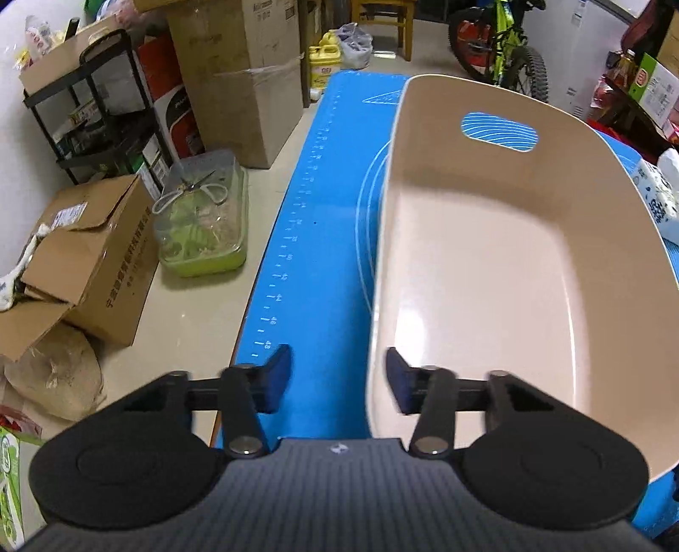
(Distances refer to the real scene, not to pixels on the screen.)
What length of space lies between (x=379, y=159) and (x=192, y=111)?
0.817 m

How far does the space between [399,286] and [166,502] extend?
0.229m

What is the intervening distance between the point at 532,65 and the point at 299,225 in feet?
2.743

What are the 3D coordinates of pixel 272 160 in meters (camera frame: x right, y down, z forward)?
(-0.241, -0.408, 1.034)

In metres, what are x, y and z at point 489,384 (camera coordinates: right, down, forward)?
(0.045, 0.033, 0.085)

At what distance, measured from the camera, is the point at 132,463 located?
45mm

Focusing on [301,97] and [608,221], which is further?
[301,97]

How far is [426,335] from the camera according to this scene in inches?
9.03

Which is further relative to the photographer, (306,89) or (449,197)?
(306,89)

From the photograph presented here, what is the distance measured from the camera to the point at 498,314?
0.781 feet

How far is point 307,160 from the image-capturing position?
34.7 cm

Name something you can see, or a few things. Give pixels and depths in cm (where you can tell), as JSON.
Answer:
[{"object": "blue mat", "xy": [323, 263], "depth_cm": 27.0}, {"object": "beige plastic bin", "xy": [501, 272], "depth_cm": 26.0}, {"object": "black rack", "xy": [98, 111]}, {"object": "bicycle", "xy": [501, 47], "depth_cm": 82.6}, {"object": "green-bottomed clear container", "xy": [202, 229]}]

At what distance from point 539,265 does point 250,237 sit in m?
0.766

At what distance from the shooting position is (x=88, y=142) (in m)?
0.639

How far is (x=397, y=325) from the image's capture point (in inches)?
9.21

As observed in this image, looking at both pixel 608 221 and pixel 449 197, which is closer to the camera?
pixel 608 221

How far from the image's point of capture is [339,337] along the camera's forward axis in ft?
0.769

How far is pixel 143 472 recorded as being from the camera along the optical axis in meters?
0.043
